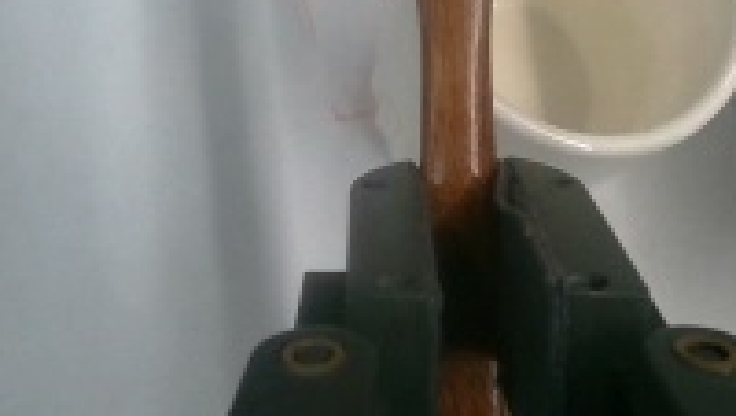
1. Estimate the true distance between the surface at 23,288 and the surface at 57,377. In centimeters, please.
Approximately 2.2 cm.
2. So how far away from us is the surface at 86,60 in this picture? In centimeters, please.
Approximately 19.5 cm.
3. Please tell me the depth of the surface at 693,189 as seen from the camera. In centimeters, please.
Approximately 20.7 cm.
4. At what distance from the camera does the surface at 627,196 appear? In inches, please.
Approximately 8.0 in.
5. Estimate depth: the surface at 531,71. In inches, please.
Approximately 8.1 in.
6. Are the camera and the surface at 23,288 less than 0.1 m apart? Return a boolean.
False
